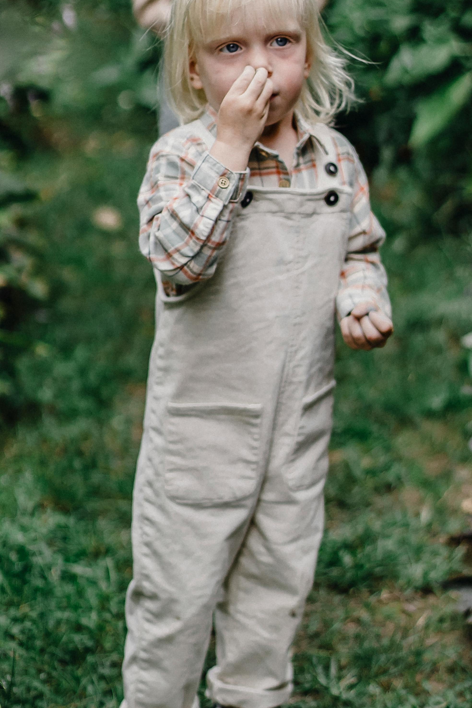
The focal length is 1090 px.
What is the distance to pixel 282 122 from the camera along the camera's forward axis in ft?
6.37

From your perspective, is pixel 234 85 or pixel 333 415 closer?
pixel 234 85

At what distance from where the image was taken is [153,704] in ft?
6.92

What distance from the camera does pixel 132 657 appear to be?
2116mm

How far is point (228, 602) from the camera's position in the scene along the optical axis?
2.20m

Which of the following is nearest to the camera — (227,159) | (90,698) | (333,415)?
(227,159)

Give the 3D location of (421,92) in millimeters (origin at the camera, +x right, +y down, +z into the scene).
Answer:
(758, -1067, 4350)

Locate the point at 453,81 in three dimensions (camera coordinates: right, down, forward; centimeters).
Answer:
(83, -104, 406)

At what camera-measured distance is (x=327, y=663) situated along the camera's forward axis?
8.37ft

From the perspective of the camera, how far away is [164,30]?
2274 millimetres

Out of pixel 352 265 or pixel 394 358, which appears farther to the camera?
pixel 394 358

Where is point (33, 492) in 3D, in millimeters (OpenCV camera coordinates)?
(-547, 371, 3034)

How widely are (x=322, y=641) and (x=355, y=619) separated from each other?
0.12m

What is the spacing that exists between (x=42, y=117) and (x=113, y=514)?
2.83 metres

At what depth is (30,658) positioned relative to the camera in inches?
96.5

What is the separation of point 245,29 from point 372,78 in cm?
282

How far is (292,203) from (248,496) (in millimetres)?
532

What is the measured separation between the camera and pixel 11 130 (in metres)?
4.15

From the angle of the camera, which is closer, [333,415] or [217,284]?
[217,284]

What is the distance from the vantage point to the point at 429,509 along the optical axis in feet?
9.96

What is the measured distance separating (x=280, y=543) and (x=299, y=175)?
0.69m

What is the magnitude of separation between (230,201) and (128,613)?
34.5 inches

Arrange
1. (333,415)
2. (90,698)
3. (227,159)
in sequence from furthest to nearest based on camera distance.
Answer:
(333,415) > (90,698) > (227,159)
